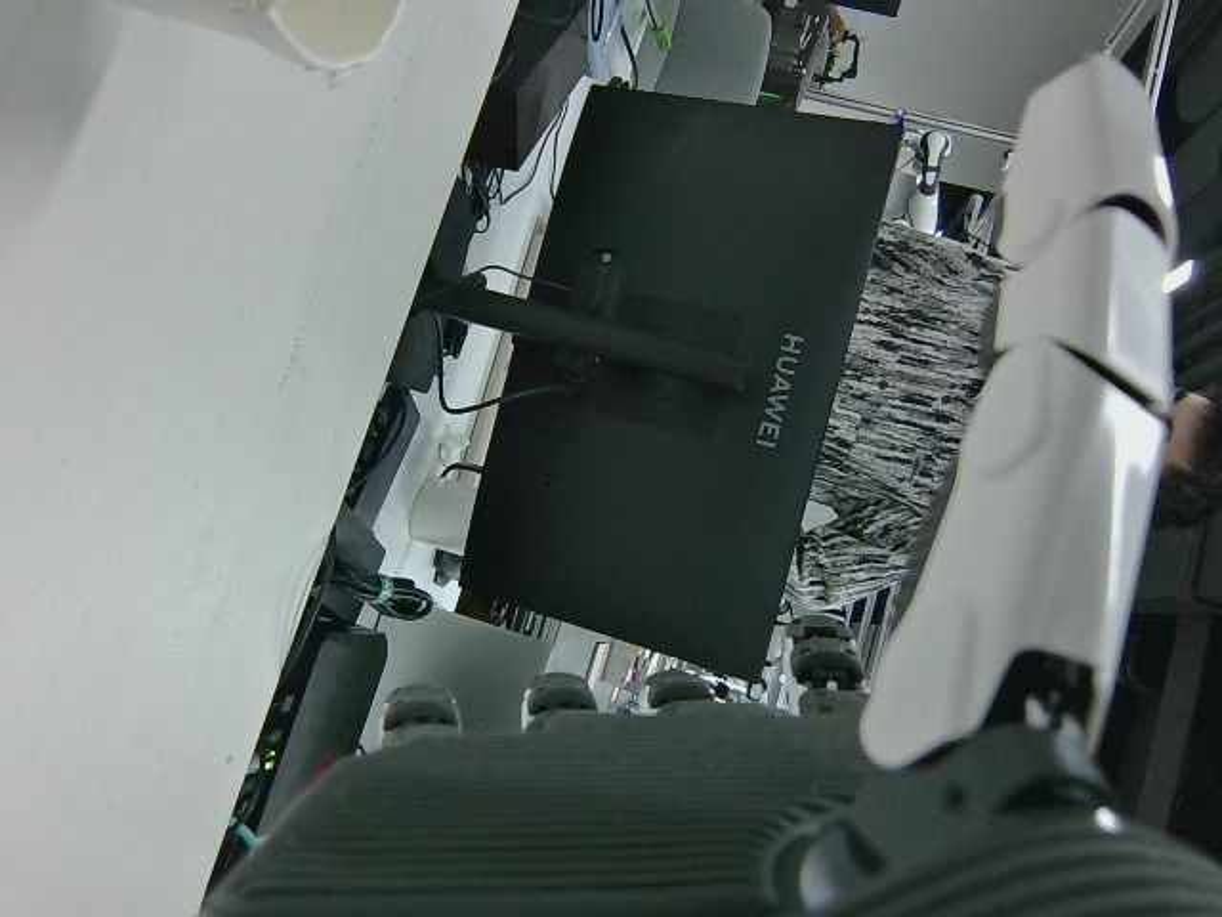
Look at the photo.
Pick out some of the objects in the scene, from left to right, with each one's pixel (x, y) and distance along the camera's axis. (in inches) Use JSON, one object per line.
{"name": "black cable", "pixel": [325, 574], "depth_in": 25.1}
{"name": "black cable", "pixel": [390, 597], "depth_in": 31.4}
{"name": "black cable", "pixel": [482, 182], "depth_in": 36.0}
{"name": "black Huawei monitor", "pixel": [659, 501], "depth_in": 33.0}

